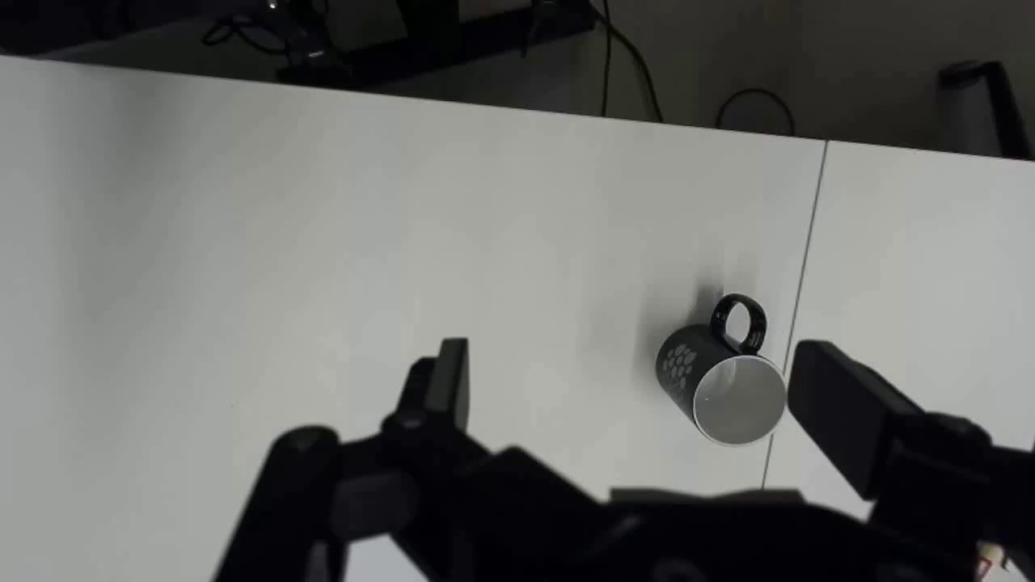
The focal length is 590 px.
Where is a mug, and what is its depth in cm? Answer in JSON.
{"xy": [724, 385], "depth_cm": 59.3}
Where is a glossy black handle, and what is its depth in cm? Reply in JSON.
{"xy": [749, 346], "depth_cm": 51.8}
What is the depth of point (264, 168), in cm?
52.6
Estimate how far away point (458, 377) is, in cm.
13.5
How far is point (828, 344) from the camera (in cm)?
15.3
